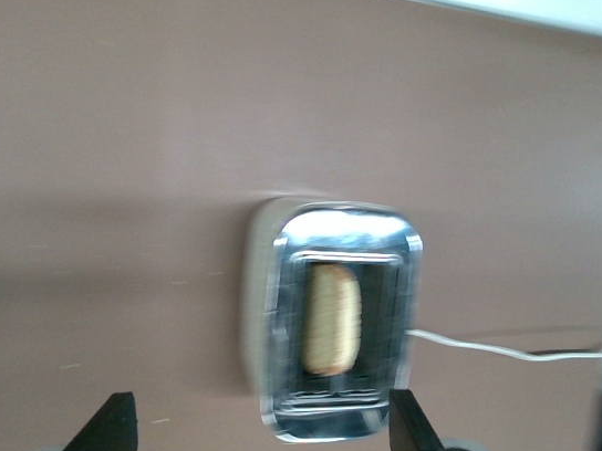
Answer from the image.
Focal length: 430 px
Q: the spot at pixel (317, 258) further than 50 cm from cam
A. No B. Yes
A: A.
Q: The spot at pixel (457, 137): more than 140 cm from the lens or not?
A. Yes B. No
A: B.
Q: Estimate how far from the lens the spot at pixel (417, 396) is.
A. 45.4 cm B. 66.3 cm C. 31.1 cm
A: B.
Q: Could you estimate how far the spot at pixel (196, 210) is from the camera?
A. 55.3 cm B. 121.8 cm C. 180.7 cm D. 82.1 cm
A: A.
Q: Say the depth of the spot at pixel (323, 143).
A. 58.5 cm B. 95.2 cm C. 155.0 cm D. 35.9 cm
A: A.
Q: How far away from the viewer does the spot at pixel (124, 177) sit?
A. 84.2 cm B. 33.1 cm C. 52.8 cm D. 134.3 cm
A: C.
